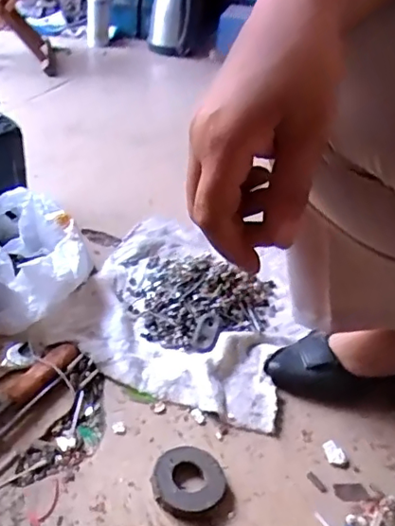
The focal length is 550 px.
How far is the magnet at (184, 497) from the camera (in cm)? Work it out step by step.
Opposite edges: (150, 482), (227, 482)
Physical span ≈ 7.1 cm
Span in pixels = 227 - 150 = 77 px
Depth = focal length × physical span / span in pixels = 550 × 7.1 / 77 = 50.7 cm
